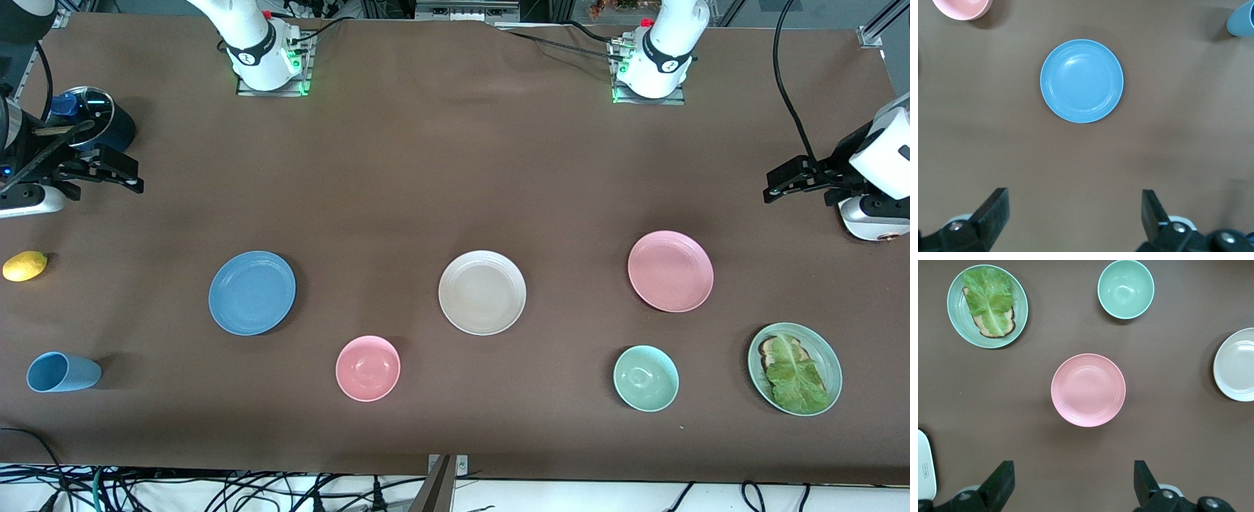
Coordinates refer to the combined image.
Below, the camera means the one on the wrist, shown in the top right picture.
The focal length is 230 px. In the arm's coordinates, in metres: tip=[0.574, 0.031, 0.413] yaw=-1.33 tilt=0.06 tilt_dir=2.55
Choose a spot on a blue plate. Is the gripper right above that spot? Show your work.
Blue plate: at (1082, 80)
Going straight down, the gripper lands at: (1094, 110)
Error right in the picture ≈ -0.028 m
Error up in the picture ≈ 0.075 m
Picture right, in the arm's axes = (cos(yaw), sin(yaw)) = (cos(-1.33), sin(-1.33)) = (0.238, -0.971)
Picture up, in the arm's axes = (-sin(yaw), cos(yaw)) = (0.971, 0.238)
Move = error right · picture right + error up · picture up = -0.028 · (0.238, -0.971) + 0.075 · (0.971, 0.238) = (0.066, 0.045) m
Goal = tip + move = (0.574, 0.031) + (0.066, 0.045) = (0.640, 0.076) m
Length of the move = √(0.066² + 0.045²) = 0.080 m
Lined up (within 0.02 m)? 0.080 ≥ 0.02, so no
